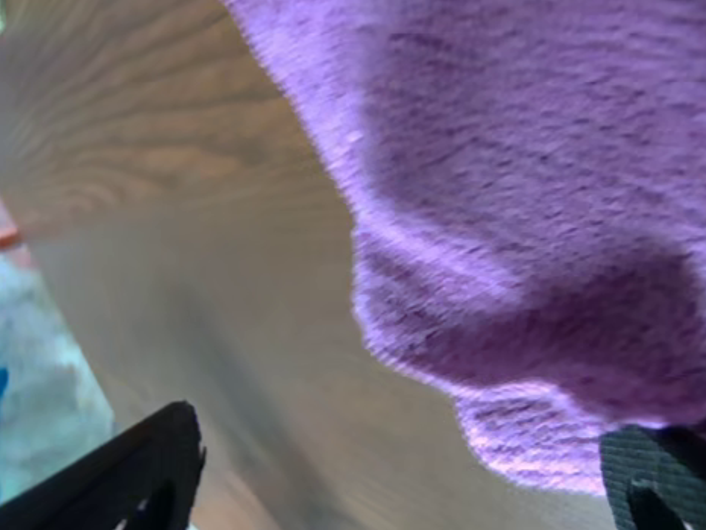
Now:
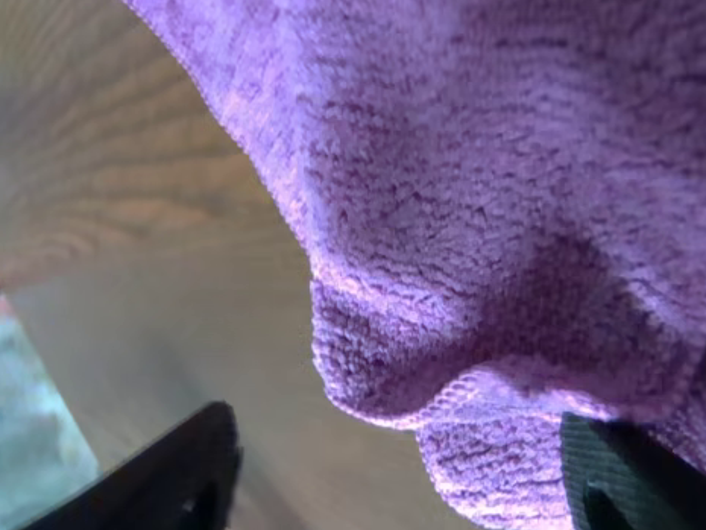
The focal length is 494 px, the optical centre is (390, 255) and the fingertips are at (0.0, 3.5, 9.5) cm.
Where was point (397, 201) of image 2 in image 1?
[454, 145]
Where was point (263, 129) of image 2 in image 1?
[308, 71]
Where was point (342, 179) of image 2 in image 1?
[398, 120]
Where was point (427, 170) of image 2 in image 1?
[490, 113]
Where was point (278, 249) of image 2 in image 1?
[314, 201]
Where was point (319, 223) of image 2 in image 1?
[368, 167]
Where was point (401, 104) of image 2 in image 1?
[472, 38]
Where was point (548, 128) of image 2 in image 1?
[635, 68]
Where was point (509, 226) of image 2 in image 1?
[576, 176]
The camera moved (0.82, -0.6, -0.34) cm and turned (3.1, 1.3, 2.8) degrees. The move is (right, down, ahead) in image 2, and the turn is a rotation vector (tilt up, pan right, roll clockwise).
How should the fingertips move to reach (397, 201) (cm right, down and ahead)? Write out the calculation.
In image 1: (454, 145)
Lens distortion: small
Corrected for the turn = (454, 145) rotated by (-3.1, -1.3, -2.8) degrees = (437, 170)
Disparity in x = 437 − 397 = 40 px
Pixels from centre = 437 − 390 = 47 px
Depth = (focal length × move right − pixels from centre × move ahead) ÷ disparity = (494 × 0.82 − 47 × (-0.34)) ÷ 40 = (405.08 − (-15.98)) ÷ 40 = 421.06 ÷ 40 = 10.5 cm
Right of the camera = (x − centre x) × depth ÷ focal length = (397 − 390) × 10.5 ÷ 494 = 0.1 cm
Down from the camera = (y − centre y) × depth ÷ focal length = (201 − 255) × 10.5 ÷ 494 = -1.1 cm
From the fingertips = (right, down, depth) − fingertips = (0.1, -1.1, 10.5) − (0.0, 3.5, 9.5) = (0.1, -4.6, 1.0) cm
Between the fingers? no
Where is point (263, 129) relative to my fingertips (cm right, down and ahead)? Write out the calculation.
In image 1: (308, 71)
Lens distortion: small
Corrected for the turn = (308, 71) rotated by (-3.1, -1.3, -2.8) degrees = (290, 105)
Disparity in x = 290 − 263 = 27 px
Pixels from centre = 290 − 390 = -100 px
Depth = (focal length × move right − pixels from centre × move ahead) ÷ disparity = (494 × 0.82 − (-100) × (-0.34)) ÷ 27 = (405.08 − 34) ÷ 27 = 371.08 ÷ 27 = 13.7 cm
Right of the camera = (x − centre x) × depth ÷ focal length = (263 − 390) × 13.7 ÷ 494 = -3.5 cm
Down from the camera = (y − centre y) × depth ÷ focal length = (129 − 255) × 13.7 ÷ 494 = -3.5 cm
From the fingertips = (right, down, depth) − fingertips = (-3.5, -3.5, 13.7) − (0.0, 3.5, 9.5) = (-3.5, -7.0, 4.2) cm
Between the fingers? no
